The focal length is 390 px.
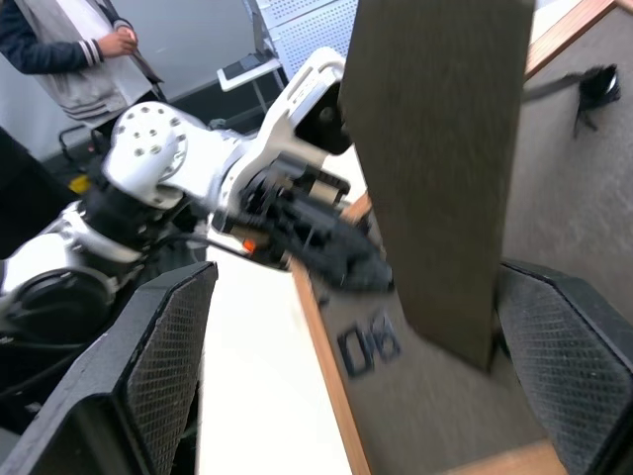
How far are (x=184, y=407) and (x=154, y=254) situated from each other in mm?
259

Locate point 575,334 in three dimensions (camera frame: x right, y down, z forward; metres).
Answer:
(0.046, 0.017, 0.067)

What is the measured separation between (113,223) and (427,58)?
0.262m

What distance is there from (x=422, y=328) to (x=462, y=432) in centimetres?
3.7

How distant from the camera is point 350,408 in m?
0.164

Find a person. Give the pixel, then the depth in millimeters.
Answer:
[69, 49], 1207 millimeters

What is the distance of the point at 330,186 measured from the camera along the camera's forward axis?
220mm

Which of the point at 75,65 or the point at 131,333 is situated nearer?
the point at 131,333

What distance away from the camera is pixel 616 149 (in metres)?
0.132

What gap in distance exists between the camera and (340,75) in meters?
0.200

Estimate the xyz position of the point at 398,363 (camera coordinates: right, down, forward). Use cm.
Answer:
(3.4, 5.0, 15.4)

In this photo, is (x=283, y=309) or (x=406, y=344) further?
(x=283, y=309)

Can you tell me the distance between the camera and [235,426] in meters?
0.295

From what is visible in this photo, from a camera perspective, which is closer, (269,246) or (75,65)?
(269,246)

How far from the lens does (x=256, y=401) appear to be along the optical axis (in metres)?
0.305

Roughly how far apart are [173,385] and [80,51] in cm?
147.9

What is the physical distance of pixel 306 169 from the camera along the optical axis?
207 mm

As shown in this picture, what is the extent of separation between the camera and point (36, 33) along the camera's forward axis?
1.213 m
